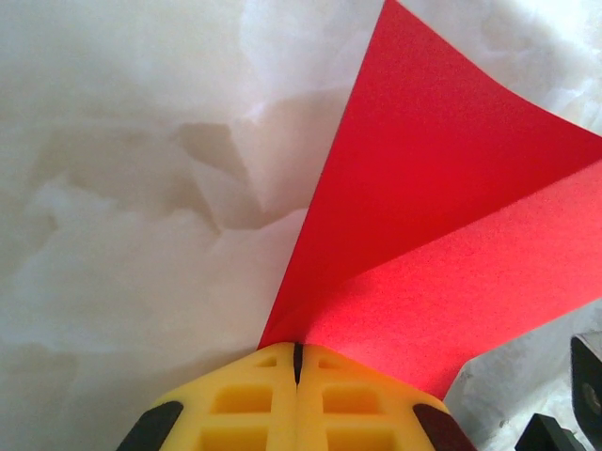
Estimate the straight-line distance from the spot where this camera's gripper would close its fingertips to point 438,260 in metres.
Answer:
0.049

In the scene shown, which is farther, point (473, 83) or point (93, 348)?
point (473, 83)

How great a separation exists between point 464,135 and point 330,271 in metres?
0.048

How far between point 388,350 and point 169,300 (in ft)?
0.234

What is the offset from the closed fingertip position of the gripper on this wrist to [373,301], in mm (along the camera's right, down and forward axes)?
(21, -15, 6)

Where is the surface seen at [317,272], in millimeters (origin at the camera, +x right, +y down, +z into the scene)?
(5, 10, 87)

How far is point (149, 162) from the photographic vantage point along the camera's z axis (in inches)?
2.37

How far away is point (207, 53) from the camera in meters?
0.059

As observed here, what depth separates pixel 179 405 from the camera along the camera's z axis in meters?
0.063

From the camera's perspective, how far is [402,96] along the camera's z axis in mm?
80

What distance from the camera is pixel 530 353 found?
184mm

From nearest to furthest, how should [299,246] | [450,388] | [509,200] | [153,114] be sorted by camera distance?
[153,114]
[299,246]
[509,200]
[450,388]

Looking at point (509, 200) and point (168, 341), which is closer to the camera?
point (168, 341)

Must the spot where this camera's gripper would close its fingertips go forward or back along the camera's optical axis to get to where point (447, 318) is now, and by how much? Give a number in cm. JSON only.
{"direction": "forward", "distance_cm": 2.7}

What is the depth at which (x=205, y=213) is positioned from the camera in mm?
69

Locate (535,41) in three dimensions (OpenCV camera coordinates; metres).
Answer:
(0.065, -0.051, 0.099)

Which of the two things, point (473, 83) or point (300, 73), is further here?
point (473, 83)

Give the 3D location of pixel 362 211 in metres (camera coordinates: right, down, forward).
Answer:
(0.016, -0.004, 0.086)

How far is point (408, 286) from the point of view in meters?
0.104

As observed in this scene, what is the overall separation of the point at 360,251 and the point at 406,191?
0.018 meters

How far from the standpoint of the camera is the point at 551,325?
186mm

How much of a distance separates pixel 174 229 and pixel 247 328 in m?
0.030

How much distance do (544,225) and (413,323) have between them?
0.055m

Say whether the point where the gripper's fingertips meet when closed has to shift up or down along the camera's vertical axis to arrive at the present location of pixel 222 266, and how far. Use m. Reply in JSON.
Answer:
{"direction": "up", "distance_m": 0.027}

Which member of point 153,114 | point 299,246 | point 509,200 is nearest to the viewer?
point 153,114

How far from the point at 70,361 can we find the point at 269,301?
4.0cm

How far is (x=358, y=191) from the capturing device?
0.275 ft
